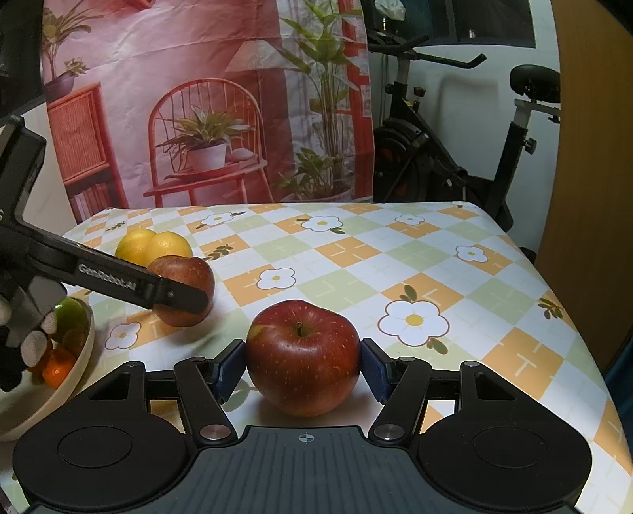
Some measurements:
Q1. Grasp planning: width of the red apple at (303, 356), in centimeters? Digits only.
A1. 5

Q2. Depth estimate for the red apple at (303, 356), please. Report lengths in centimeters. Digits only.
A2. 12

